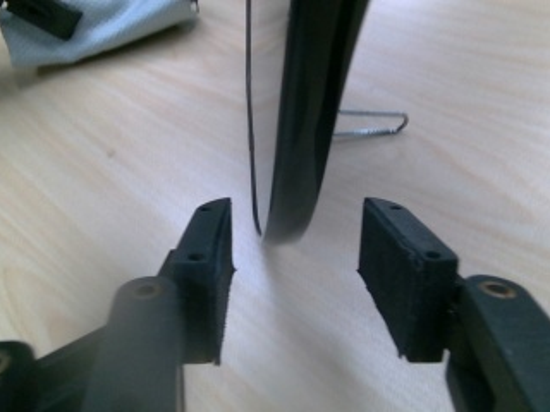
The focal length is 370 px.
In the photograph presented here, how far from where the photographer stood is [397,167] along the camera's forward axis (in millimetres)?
194

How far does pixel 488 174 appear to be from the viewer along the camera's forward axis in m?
0.187

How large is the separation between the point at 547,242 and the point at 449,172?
0.052 metres

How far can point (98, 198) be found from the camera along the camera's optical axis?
0.201m

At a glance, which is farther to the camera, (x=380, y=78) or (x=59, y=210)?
(x=380, y=78)

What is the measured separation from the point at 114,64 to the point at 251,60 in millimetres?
104

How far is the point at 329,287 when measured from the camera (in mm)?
162

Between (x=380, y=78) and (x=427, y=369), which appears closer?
(x=427, y=369)

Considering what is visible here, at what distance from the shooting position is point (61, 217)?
19.7 cm

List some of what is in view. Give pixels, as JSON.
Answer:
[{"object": "wire stand", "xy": [368, 131]}]

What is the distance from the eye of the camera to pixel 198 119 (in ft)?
0.751

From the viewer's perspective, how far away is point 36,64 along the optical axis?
0.867 feet

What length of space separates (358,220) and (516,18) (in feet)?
0.647

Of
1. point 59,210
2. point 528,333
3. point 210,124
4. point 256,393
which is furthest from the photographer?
point 210,124

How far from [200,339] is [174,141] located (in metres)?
0.164

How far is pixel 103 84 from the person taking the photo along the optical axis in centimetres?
25.8

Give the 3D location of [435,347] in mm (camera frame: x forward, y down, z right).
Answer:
(76, 29, 33)

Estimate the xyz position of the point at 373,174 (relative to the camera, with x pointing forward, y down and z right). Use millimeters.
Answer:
(193, -16, 51)
